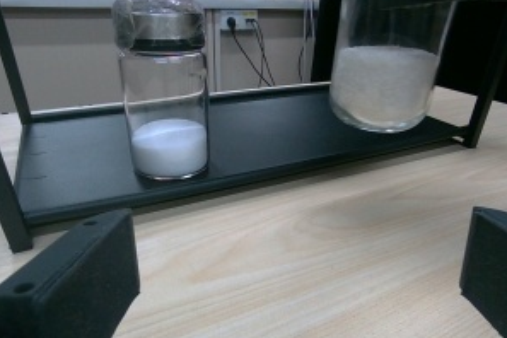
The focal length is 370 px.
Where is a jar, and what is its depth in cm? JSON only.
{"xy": [388, 45], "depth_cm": 18.6}
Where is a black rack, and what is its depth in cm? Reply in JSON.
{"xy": [279, 134], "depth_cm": 35.3}
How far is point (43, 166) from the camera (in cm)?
27.5
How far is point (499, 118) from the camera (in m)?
0.461
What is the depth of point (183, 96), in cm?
23.6
